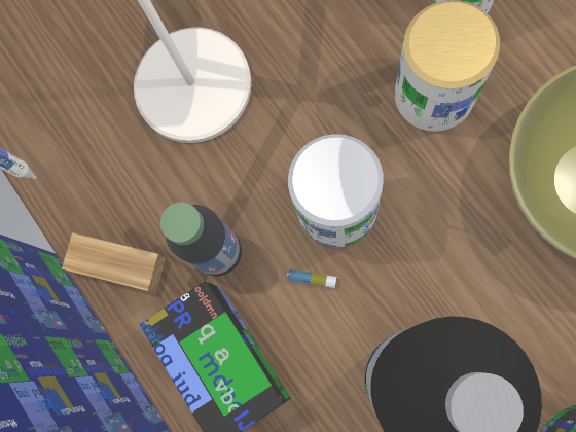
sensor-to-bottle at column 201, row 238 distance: 50.4 cm
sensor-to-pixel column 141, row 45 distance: 67.9 cm
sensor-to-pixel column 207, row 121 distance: 64.1 cm
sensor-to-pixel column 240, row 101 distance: 64.2 cm
